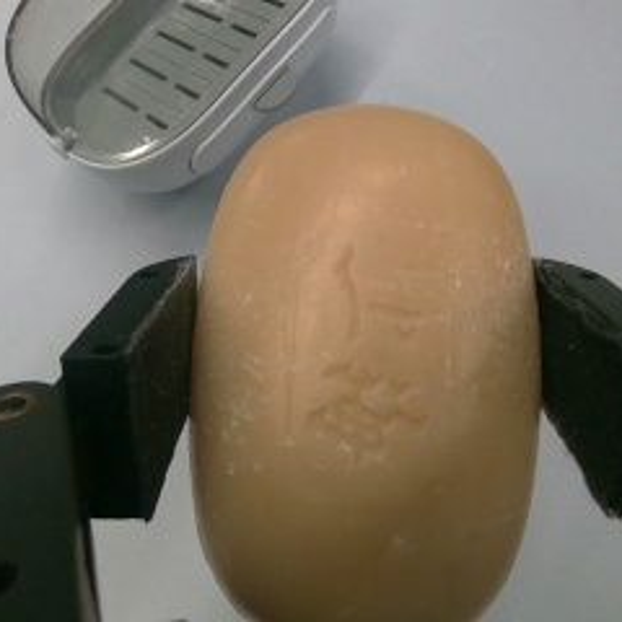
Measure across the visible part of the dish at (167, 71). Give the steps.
Physical size ≈ 9.7 cm
Edge pixels: (19, 95), (288, 95)
Apparent size = 288 − 19 = 269 px
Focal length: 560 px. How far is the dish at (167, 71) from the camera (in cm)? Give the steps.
Distance = focal length × physical size ÷ apparent size = 560 × 9.7 ÷ 269 = 20.2 cm
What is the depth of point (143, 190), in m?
0.214
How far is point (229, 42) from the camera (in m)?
0.215
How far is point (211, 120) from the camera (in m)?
0.199
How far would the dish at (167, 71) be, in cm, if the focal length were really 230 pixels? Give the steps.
Distance = focal length × physical size ÷ apparent size = 230 × 9.7 ÷ 269 = 8.3 cm
